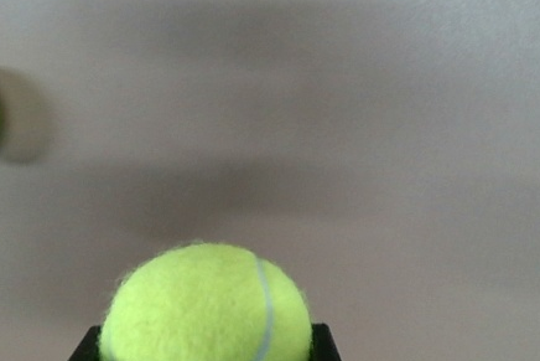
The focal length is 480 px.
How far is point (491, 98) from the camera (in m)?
0.252
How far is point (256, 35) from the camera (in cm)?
27.0
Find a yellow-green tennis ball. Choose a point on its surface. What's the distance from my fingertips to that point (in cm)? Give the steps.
Where the fingertips would meet: at (209, 344), depth ≈ 16.4 cm
Yellow-green tennis ball: at (206, 334), depth ≈ 12.1 cm
Ahead = object depth − fingertip depth = 12.1 − 16.4 = -4.3 cm
Right of the fingertips ≈ 0.2 cm
Down from the fingertips ≈ -1.8 cm
Straight-line distance = √(ahead² + right² + down²) = √((-4.3)² + 0.2² + (-1.8)²) = 4.7 cm
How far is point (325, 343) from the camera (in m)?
0.141
